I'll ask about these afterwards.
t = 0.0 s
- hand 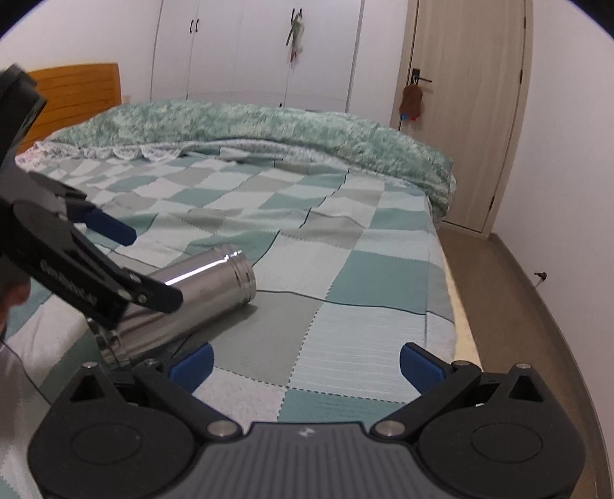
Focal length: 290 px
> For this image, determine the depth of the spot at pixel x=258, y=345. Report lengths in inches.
~8.8 inches.
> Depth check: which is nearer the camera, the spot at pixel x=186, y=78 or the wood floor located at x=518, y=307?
The wood floor located at x=518, y=307.
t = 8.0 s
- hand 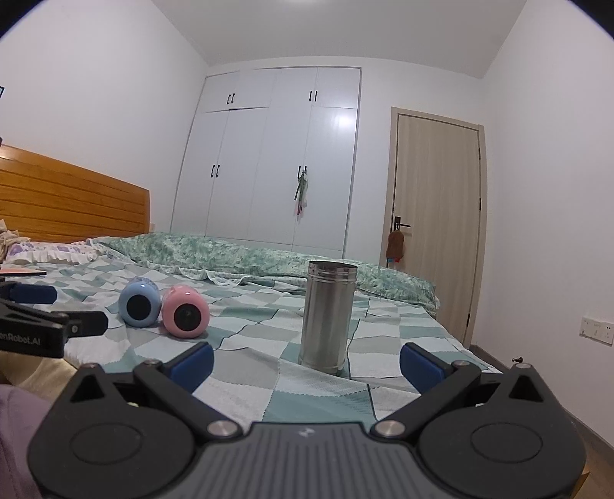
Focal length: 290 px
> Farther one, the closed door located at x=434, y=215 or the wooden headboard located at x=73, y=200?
The closed door.
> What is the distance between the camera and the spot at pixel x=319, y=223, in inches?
~92.5 inches.
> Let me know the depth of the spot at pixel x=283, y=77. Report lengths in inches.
~93.3 inches.
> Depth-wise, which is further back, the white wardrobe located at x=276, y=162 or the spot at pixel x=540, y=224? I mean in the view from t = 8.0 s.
The white wardrobe located at x=276, y=162.
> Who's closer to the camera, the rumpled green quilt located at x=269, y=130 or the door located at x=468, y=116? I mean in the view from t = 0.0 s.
The rumpled green quilt.
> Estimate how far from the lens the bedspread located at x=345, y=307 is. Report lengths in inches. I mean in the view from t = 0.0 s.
~10.4 inches.
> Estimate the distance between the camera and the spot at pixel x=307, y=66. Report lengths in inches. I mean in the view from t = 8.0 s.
~91.6 inches.
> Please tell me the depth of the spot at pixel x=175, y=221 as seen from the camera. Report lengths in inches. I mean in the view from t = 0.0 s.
~15.3 inches.
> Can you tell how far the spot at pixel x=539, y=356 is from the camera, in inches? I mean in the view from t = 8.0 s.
~46.9 inches.
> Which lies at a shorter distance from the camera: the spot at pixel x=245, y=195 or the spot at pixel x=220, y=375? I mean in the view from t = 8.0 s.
The spot at pixel x=220, y=375.
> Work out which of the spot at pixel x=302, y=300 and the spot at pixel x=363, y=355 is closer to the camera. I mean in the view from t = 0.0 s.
The spot at pixel x=363, y=355.
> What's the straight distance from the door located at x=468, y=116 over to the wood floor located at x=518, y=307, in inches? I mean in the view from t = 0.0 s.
~49.3 inches.
